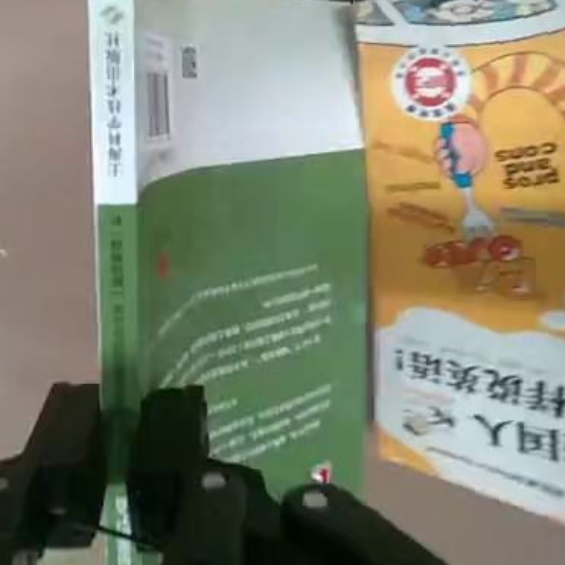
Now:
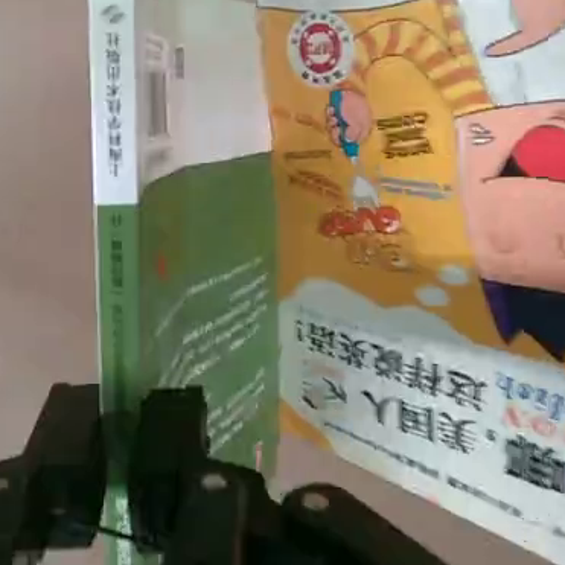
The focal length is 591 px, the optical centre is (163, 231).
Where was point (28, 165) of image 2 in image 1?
[50, 200]
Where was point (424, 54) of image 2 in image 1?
[554, 85]
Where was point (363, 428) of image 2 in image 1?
[474, 452]
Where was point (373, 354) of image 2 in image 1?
[488, 379]
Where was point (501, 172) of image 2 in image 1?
out of view
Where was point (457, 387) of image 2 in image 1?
out of view
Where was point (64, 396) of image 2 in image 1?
on the gripper
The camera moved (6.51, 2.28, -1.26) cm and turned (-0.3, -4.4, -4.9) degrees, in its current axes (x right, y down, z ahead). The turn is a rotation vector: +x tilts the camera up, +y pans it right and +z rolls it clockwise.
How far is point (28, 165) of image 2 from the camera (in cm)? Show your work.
Same point in image 1: (50, 200)
Lens distortion: small
With the camera's turn undone = (50, 200) rotated by (0.3, 4.4, 4.9) degrees = (100, 190)
Disparity in x = 100 - 28 = 72 px
Pixels from centre = 100 - 163 = -63 px
Depth = (focal length * move right - pixels from centre * move ahead) / disparity = (591 * 6.51 - (-63) * (-1.26)) / 72 = (3847.41 - 79.38) / 72 = 3768.03 / 72 = 52.3 cm
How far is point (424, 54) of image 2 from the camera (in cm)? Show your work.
Same point in image 1: (554, 85)
Lens distortion: too large to triangulate
Depth ~ 20.6 cm
